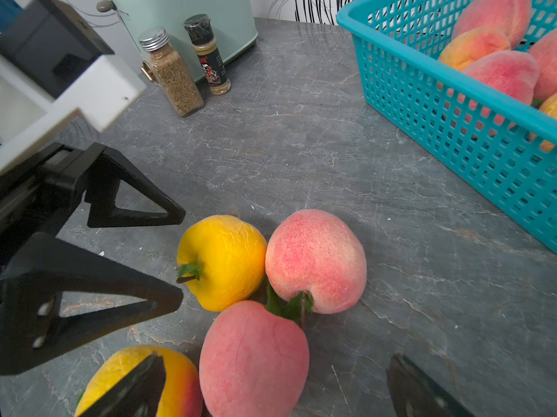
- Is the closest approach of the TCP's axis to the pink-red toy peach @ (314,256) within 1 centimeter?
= No
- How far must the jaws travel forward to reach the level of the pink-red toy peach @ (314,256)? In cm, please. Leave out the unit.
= 6.5
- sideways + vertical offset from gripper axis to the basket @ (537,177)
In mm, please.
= right: 185; up: 32
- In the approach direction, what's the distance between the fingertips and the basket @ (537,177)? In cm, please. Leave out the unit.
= 9.6
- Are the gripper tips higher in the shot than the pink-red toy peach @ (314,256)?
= No
